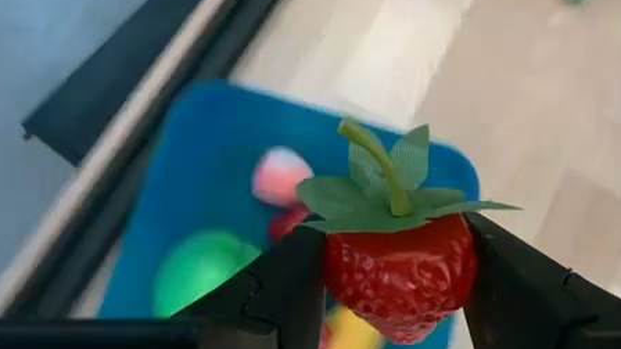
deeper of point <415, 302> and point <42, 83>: point <42, 83>
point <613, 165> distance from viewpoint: 248 millimeters
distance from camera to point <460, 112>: 251 millimeters
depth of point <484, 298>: 82 millimeters
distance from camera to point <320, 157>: 218 millimeters
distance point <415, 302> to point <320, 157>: 141 millimeters
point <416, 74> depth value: 254 millimeters
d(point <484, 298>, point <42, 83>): 1232 millimeters
